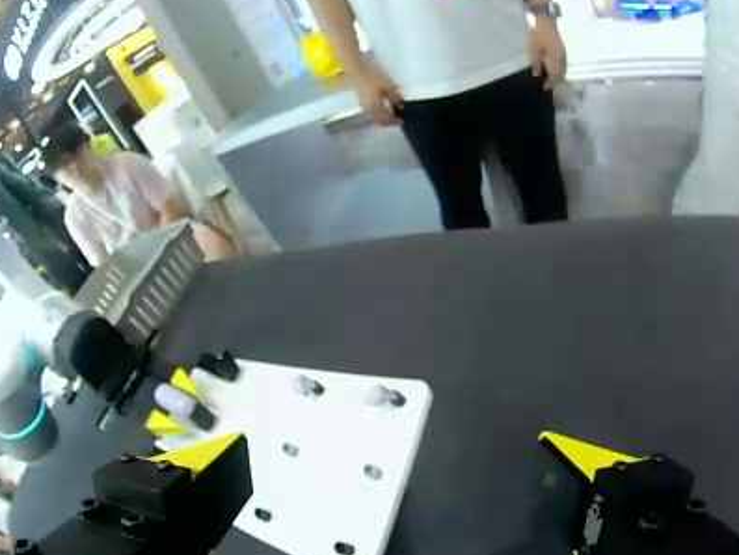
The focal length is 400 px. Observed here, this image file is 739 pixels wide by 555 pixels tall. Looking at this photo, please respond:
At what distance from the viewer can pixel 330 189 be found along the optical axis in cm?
217.6

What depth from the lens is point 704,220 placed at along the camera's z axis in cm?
27.0

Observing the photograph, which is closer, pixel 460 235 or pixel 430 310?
pixel 430 310

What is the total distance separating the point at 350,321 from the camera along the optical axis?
0.392 meters

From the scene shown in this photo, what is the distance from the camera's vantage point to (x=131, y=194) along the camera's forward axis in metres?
1.281

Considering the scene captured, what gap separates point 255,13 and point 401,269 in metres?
3.093

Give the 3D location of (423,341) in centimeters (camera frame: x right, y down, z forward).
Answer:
(4.6, 5.5, 33.3)

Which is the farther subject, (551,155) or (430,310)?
(551,155)

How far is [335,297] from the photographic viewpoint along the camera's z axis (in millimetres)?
428

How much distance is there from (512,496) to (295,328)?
28.4 cm

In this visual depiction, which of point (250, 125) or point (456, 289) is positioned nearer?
point (456, 289)

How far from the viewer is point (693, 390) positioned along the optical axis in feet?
0.622

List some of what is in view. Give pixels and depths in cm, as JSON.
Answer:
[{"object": "board", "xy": [337, 485], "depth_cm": 26.2}]

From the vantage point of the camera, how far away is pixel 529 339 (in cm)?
28.6

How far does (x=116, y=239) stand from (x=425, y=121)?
1.225m

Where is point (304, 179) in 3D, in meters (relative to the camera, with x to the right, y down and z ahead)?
(-0.347, -0.513, 2.015)

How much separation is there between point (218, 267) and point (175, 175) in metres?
1.237

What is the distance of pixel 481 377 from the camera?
28.3cm
